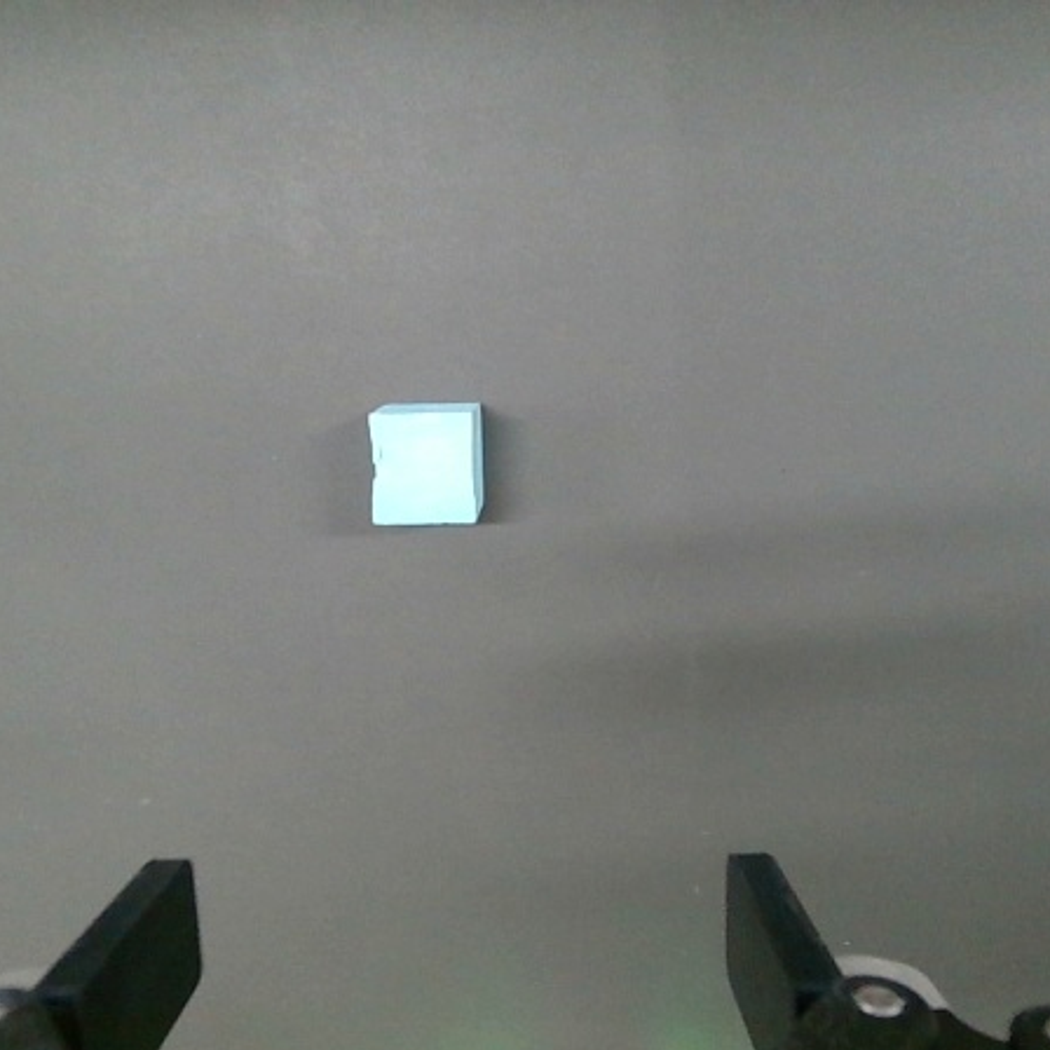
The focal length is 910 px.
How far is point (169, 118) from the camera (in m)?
0.51
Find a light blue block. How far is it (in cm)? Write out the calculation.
Position in the image: (425, 444)
Endpoints: (425, 404), (425, 523)
Size in pixels = 523 - 404 = 119 px
Physical size ≈ 6.7 cm
Depth = focal length · physical size / size in pixels = 910 · 6.7 / 119 = 51.2 cm
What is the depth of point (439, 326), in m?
0.54
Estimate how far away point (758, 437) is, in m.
0.55
